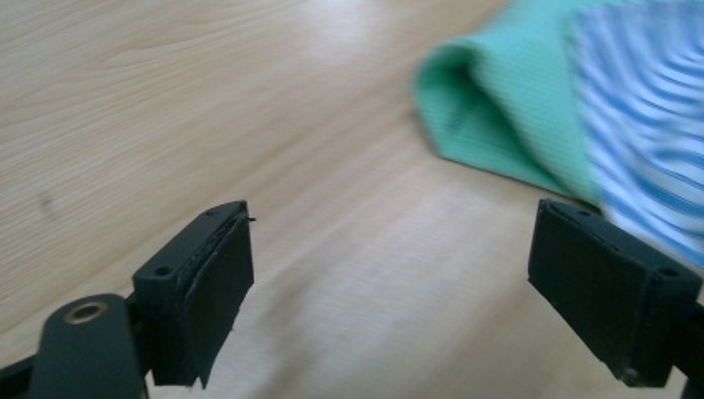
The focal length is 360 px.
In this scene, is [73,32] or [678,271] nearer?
[678,271]

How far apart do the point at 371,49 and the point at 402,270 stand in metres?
0.112

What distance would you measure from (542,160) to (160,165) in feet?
0.506

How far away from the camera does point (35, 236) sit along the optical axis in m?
0.138

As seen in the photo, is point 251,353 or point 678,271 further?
point 251,353

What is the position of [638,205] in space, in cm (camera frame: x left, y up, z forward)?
(-10.6, -0.2, 13.3)

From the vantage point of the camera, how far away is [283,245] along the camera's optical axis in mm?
133

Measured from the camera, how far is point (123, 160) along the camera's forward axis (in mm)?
152

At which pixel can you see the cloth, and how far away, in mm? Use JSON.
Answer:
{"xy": [532, 107], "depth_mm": 135}

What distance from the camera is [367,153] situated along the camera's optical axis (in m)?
0.150

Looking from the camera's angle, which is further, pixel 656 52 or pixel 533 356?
pixel 656 52

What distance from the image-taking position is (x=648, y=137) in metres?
0.146

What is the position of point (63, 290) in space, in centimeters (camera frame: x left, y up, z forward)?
(10.3, -3.2, 12.8)

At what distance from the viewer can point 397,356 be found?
11.5 cm

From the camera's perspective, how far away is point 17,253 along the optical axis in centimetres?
13.5

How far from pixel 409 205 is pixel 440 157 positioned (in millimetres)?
26

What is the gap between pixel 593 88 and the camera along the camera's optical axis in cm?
15.2

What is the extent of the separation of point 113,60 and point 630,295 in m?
0.224
